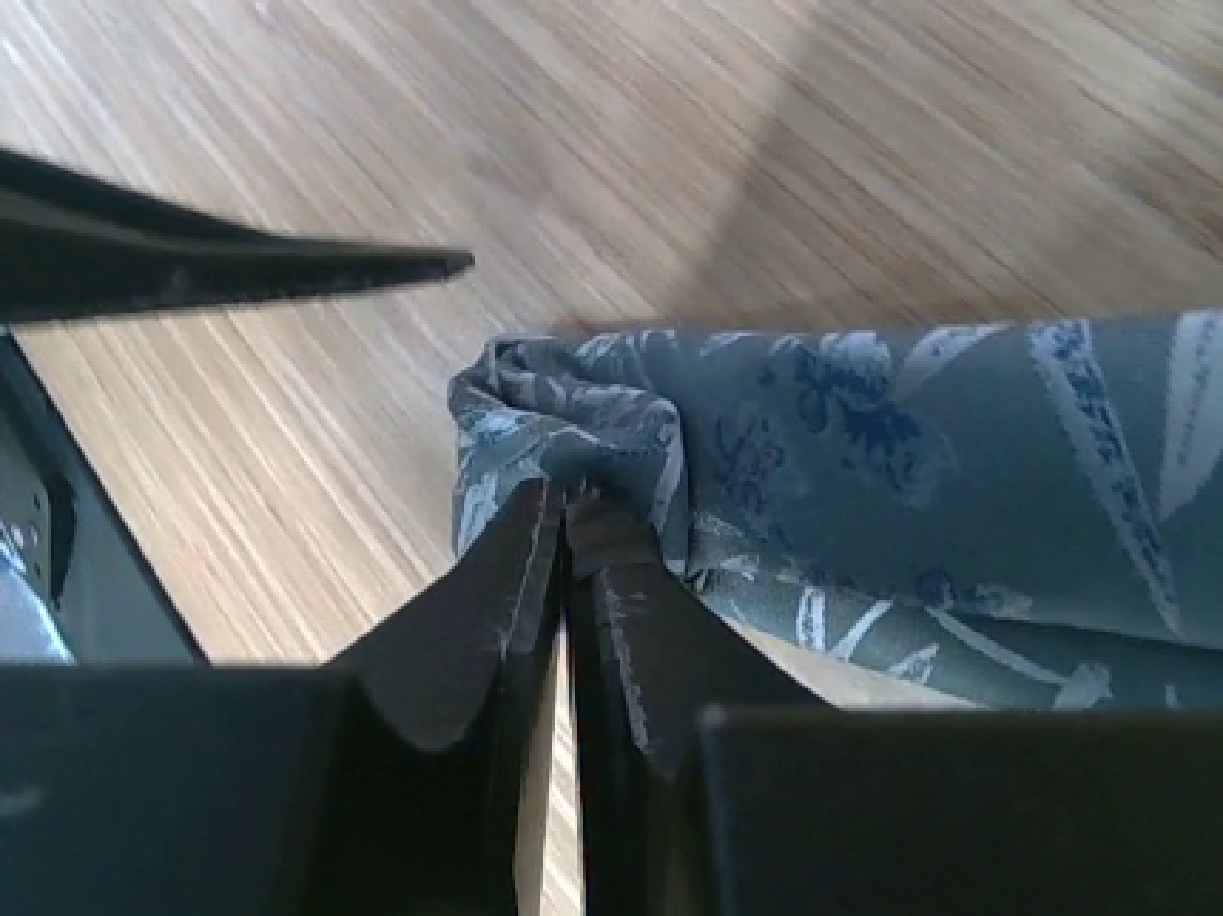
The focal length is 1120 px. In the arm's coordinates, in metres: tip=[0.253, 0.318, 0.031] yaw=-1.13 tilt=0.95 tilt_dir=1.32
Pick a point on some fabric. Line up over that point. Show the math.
Fabric: at (1215, 507)
Spot straight below the gripper: (655, 462)
Offset right in the image ≈ 0.077 m
Offset up in the image ≈ 0.025 m, after correcting for the viewing angle (in raw pixels, the point is below the landing spot)
Image right, in the arm's axes = (cos(yaw), sin(yaw)) = (cos(-1.13), sin(-1.13)) = (0.427, -0.904)
Image up, in the arm's axes = (-sin(yaw), cos(yaw)) = (0.904, 0.427)
Move = offset right · image right + offset up · image up = 0.077 · (0.427, -0.904) + 0.025 · (0.904, 0.427) = (0.055, -0.059) m
Target = tip + move = (0.253, 0.318) + (0.055, -0.059) = (0.308, 0.259) m
Distance to move = √(0.055² + (-0.059)²) = 0.081 m
Lined up to begin with (within 0.02 m)? 0.081 ≥ 0.02, so no
